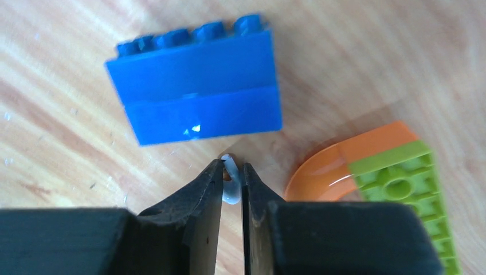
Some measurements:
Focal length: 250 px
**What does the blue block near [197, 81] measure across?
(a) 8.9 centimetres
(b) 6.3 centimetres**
b

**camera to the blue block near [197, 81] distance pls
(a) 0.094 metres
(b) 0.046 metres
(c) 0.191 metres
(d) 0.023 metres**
a

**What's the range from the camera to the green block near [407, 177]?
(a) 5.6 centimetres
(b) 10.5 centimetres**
b

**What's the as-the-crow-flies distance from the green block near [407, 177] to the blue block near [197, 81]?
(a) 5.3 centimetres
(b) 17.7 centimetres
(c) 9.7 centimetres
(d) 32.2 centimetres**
c

